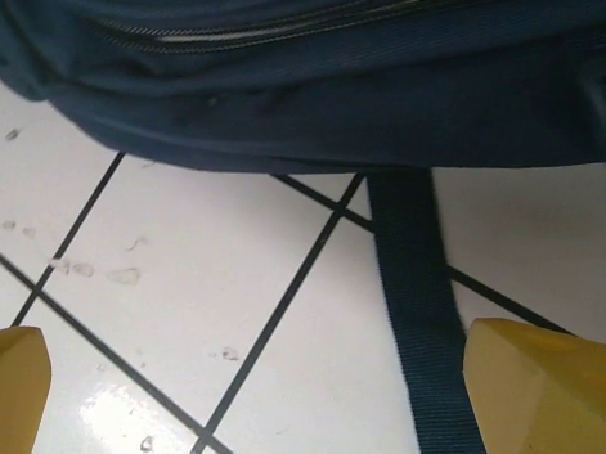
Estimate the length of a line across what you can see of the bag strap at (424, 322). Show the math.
Real span ≈ 2.3 cm
Edge pixels: (393, 329), (458, 315)
Span in pixels = sqrt((458 - 393)^2 + (329 - 315)^2) = 66 px
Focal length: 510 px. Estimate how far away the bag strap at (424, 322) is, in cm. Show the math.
Distance from the camera = focal length * real span / span in pixels = 510 * 2.3 / 66 = 17.8 cm
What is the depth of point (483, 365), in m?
0.09
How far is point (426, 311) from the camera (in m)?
0.18
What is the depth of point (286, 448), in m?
0.18
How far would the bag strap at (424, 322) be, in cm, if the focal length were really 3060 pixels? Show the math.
Distance from the camera = focal length * real span / span in pixels = 3060 * 2.3 / 66 = 106.6 cm
